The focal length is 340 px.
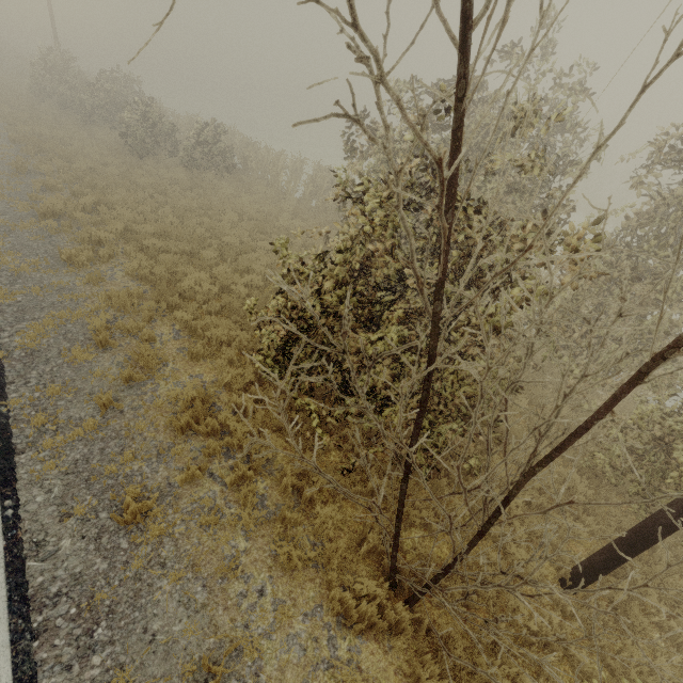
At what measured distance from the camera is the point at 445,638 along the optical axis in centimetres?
462

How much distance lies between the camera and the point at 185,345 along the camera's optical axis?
8281mm

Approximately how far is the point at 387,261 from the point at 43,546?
20.1ft

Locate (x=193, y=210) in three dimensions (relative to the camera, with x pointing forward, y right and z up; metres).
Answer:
(14.79, -6.40, 5.66)

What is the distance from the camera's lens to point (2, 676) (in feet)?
11.7

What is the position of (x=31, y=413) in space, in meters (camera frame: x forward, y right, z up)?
(6.06, -5.50, -1.28)

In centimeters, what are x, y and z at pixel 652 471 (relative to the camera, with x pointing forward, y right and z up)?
(583, 531, -221)

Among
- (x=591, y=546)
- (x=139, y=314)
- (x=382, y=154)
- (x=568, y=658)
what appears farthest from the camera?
(x=382, y=154)

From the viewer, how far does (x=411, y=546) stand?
561 cm

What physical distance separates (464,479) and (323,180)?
56.5 ft

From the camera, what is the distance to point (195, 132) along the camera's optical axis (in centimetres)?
1866

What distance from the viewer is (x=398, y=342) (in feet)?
15.0

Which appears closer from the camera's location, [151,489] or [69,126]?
[151,489]

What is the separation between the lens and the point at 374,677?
4.27 metres

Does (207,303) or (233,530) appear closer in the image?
(233,530)

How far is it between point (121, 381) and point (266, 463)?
11.6ft

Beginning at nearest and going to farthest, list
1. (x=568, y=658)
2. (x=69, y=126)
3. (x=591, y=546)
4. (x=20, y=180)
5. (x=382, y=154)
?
(x=568, y=658) < (x=591, y=546) < (x=382, y=154) < (x=20, y=180) < (x=69, y=126)

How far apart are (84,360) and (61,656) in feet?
17.0

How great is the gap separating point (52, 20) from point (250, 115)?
2496cm

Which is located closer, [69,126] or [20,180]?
[20,180]

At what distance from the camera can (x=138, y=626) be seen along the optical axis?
4184 millimetres

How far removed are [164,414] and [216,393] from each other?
100 centimetres

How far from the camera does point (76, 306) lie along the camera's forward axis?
8523 millimetres
